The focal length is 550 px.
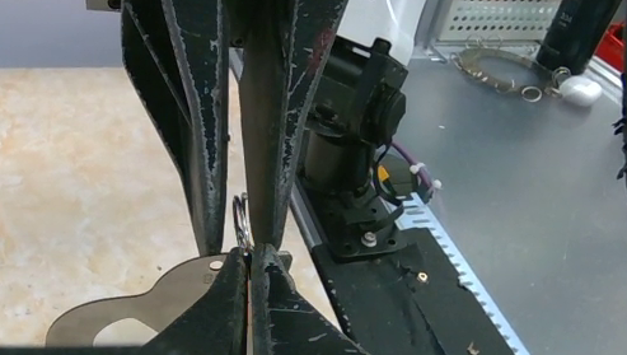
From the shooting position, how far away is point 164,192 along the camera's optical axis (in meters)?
0.49

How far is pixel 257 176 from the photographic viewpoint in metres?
0.15

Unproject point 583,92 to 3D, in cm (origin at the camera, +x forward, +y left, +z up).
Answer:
(76.1, -35.0, 11.1)

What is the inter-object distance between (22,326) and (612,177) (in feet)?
2.01

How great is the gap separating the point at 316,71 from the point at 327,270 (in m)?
0.33

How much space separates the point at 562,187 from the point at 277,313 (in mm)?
580

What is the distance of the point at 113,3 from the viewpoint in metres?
0.17

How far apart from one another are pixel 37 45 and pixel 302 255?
44.8cm

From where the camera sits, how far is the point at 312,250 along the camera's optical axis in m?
0.47

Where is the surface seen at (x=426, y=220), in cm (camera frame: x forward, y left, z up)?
(52.4, -10.3, -4.0)

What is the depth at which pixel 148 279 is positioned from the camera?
0.41 m

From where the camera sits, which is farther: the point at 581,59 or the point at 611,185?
the point at 581,59

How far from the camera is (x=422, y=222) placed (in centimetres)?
52.3

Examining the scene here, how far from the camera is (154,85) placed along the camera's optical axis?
165mm

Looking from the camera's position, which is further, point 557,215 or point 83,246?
point 557,215

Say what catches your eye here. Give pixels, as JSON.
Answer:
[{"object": "thin dark wire keyring", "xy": [242, 219]}]

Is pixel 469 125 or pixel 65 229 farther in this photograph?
pixel 469 125

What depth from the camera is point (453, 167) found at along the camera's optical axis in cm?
60.6
